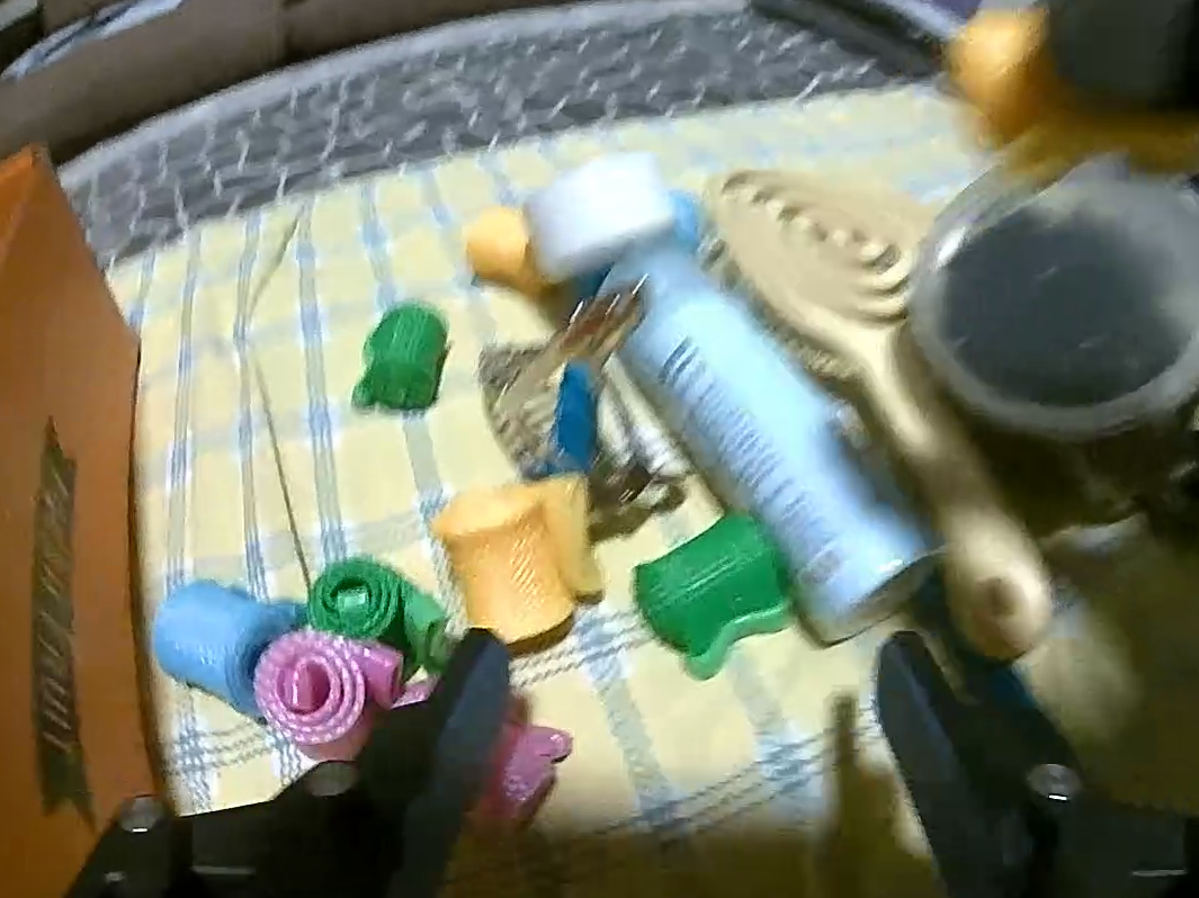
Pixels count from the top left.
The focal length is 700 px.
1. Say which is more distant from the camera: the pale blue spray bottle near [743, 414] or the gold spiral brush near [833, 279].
The gold spiral brush.
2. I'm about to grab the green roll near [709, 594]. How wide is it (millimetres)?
33 millimetres.
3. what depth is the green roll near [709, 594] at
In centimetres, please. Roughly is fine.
15 centimetres.
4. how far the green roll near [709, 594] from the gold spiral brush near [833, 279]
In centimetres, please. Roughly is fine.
11 centimetres.
